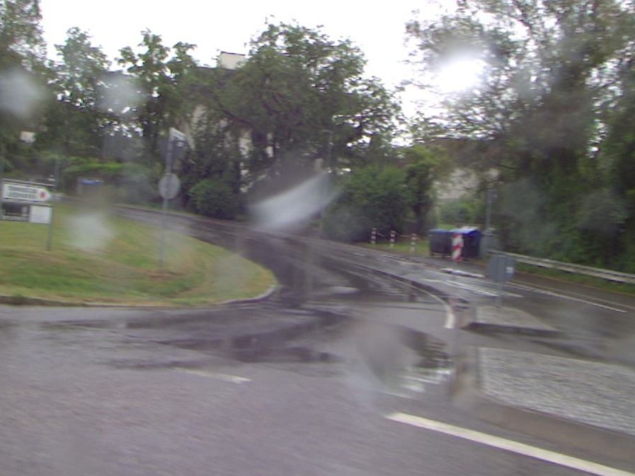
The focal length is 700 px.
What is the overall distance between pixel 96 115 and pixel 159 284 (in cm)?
5239

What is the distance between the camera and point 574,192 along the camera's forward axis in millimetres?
28578

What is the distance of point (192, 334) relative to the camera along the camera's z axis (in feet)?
29.3

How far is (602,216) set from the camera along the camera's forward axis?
2797 cm

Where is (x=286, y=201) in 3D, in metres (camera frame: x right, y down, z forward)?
(-2.24, -2.48, 48.72)

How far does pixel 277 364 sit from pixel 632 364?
19.2ft

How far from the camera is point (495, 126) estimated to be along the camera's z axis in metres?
29.8

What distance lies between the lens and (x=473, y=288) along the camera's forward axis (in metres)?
22.6

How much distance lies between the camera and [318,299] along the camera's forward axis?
1656cm

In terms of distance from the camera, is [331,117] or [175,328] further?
[331,117]

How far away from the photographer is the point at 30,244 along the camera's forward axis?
642 inches

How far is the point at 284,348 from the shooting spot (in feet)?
28.8

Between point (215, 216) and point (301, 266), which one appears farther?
point (215, 216)

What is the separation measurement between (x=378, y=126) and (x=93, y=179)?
26.0 metres

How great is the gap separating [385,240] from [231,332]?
32473 mm

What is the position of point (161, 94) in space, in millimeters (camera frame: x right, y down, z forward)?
(-14918, -13185, 65778)

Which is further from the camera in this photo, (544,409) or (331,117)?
(331,117)

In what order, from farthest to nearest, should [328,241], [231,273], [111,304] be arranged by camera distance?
[328,241] → [231,273] → [111,304]

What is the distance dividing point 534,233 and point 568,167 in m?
3.07

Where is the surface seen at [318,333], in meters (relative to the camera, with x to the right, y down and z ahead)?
(-0.01, 1.38, 10.46)

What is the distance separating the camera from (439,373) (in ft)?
27.2

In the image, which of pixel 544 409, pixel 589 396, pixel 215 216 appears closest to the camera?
pixel 544 409

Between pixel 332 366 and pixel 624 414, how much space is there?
9.75 feet
